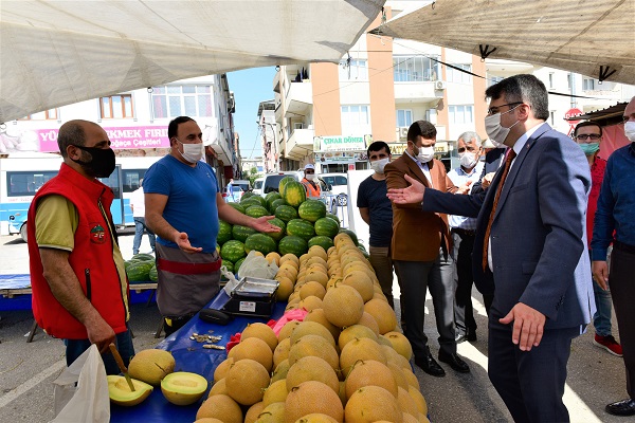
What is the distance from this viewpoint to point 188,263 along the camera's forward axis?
3445 mm

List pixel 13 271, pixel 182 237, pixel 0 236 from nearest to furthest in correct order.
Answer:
pixel 182 237
pixel 13 271
pixel 0 236

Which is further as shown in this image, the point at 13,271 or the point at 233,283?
the point at 13,271

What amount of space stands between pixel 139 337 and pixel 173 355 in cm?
353

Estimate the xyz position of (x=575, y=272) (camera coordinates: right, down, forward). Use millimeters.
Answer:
(1315, 311, 2115)

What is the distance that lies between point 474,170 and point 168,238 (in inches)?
153

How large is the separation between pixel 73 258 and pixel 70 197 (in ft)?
1.15

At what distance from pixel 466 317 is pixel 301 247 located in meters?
2.15

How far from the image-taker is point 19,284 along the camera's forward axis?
18.7 feet

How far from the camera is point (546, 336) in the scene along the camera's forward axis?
83.4 inches

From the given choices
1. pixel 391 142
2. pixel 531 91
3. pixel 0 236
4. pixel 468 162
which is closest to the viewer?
pixel 531 91

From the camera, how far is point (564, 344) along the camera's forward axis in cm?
214

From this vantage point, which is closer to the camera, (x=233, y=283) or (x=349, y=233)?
(x=233, y=283)

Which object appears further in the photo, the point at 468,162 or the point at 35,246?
the point at 468,162

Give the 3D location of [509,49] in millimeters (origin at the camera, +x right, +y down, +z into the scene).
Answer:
(2073, -1753, 4473)

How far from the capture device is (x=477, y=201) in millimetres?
3072

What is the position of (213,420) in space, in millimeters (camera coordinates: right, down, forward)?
(-393, 789, 1563)

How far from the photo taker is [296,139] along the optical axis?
108 ft

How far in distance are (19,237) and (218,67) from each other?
19144 millimetres

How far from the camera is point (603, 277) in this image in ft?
11.0

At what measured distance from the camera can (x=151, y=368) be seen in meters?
2.04

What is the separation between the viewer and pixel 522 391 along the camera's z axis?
2195mm

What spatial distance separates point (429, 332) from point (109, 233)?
405cm
